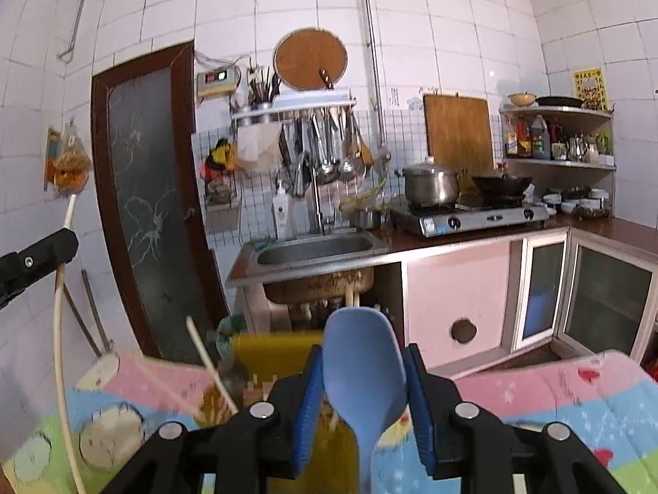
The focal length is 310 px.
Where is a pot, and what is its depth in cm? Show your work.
Position in the image: (429, 181)
Edges: (404, 187), (457, 181)
Span in the image = √((457 - 404)² + (187 - 181)²) = 53 px
Real span ≈ 23.2 cm
Depth = focal length × real span / span in the image = 310 × 23.2 / 53 = 135.7 cm
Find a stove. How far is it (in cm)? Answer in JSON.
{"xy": [468, 217], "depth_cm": 120.2}
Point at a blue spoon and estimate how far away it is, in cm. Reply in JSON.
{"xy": [364, 369], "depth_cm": 10.9}
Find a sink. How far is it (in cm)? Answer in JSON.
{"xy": [310, 247], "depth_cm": 126.8}
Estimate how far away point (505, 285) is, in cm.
135.5
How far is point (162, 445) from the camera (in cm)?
5.6
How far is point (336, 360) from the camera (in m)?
0.111
